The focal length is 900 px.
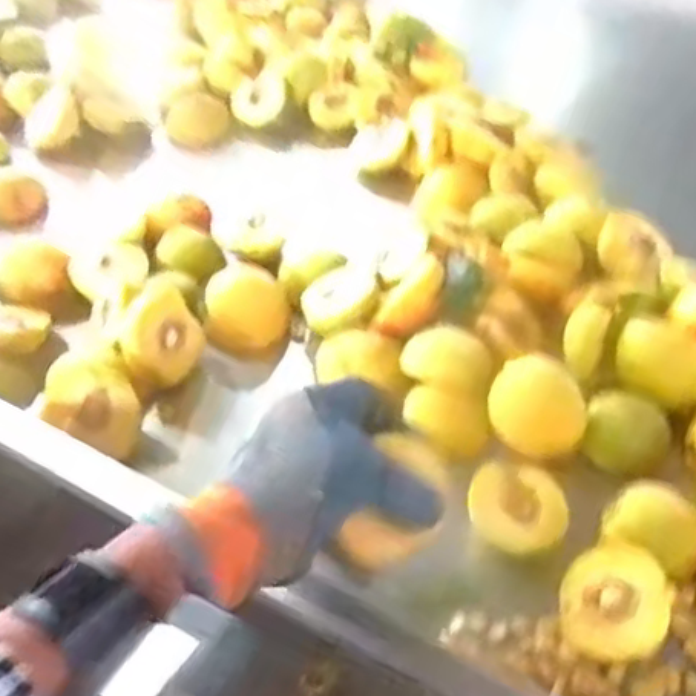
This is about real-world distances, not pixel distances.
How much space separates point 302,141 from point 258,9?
28.3cm

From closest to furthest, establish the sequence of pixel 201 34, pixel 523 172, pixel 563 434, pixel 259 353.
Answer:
1. pixel 563 434
2. pixel 259 353
3. pixel 523 172
4. pixel 201 34

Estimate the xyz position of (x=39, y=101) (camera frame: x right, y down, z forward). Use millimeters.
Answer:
(-299, -238, 894)

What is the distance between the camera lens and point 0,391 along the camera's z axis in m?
0.66

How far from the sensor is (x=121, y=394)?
0.58 meters

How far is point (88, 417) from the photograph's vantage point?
58.4 cm

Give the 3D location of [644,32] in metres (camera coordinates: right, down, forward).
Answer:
(0.377, -0.400, 1.135)

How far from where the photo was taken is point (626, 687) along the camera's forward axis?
0.45 m

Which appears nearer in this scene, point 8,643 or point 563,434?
point 8,643

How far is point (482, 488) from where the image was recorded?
20.30 inches

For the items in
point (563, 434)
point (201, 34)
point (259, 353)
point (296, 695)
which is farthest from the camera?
point (201, 34)

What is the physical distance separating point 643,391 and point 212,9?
0.69 metres

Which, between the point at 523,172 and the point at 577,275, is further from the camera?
the point at 523,172

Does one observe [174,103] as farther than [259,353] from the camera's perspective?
Yes

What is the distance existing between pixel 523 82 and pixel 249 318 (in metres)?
0.71

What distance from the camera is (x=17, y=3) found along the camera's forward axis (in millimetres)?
1122

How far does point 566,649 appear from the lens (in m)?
0.47

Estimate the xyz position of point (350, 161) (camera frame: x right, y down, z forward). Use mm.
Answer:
(3, -174, 847)

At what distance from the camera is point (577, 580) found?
1.553 feet

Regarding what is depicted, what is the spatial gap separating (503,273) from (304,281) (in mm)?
148

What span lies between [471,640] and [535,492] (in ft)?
0.30

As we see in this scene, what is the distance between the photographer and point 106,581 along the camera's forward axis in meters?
0.35

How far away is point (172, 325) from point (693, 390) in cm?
34.7
